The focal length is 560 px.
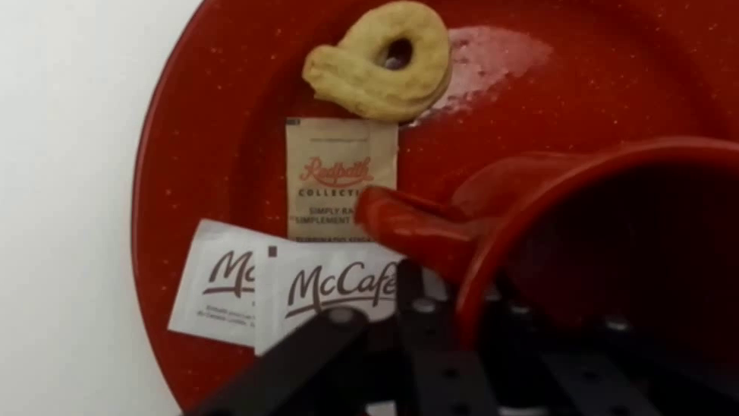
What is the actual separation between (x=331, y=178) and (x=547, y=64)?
95mm

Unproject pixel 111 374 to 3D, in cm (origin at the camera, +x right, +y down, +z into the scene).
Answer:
(-10.4, 6.7, 21.7)

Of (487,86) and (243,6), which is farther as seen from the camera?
(487,86)

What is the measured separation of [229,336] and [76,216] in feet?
0.255

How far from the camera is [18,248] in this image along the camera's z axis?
0.696ft

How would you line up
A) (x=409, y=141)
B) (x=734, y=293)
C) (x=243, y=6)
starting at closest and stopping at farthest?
(x=734, y=293), (x=243, y=6), (x=409, y=141)

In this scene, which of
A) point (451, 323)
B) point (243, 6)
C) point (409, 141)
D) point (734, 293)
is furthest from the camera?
point (409, 141)

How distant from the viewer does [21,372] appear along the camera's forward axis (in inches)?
8.44

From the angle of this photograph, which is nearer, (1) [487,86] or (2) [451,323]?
(2) [451,323]

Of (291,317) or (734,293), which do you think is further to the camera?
(291,317)

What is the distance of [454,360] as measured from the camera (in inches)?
3.96

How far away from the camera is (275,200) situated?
215 millimetres

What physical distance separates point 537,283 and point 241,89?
0.428ft

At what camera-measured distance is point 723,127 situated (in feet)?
0.723

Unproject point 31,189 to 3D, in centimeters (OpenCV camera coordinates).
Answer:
(-13.3, -0.7, 21.2)

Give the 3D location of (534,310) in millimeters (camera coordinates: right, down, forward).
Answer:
(38, 24, 132)

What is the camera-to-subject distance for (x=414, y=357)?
4.02 inches

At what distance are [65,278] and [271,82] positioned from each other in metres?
0.113

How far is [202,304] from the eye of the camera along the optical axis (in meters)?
0.204

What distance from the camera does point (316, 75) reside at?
20.0cm

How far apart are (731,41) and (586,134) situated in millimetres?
57

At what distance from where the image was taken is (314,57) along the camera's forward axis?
0.655 ft

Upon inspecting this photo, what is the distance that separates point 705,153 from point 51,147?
0.214m
